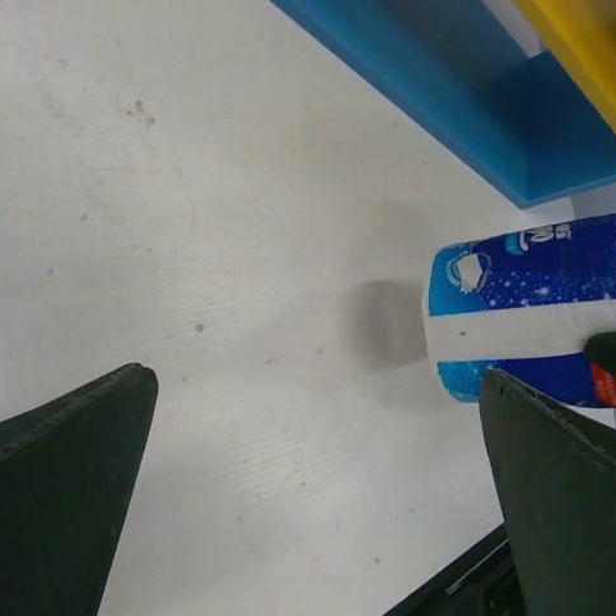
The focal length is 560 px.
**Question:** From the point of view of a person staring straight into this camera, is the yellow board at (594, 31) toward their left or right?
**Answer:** Left.

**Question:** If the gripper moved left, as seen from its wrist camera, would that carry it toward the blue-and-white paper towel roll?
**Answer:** No.

